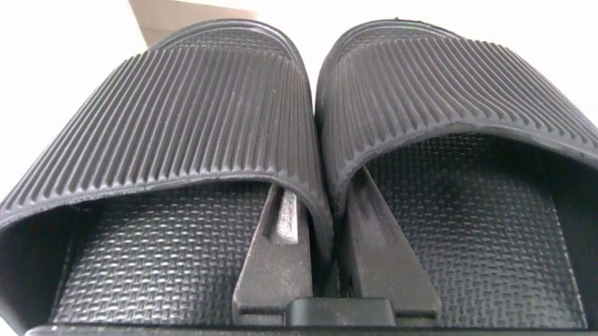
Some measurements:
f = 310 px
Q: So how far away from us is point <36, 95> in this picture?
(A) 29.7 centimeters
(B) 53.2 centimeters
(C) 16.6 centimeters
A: A
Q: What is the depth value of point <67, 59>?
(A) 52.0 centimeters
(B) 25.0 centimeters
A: B
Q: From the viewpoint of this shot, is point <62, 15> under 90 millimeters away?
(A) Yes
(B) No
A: B
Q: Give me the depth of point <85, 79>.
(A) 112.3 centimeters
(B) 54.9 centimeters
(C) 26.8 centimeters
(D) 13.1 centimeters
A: C
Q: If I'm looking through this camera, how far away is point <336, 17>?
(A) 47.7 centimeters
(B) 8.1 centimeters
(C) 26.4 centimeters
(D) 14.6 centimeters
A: C
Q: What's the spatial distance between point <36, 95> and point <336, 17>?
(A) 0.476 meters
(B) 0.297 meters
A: B
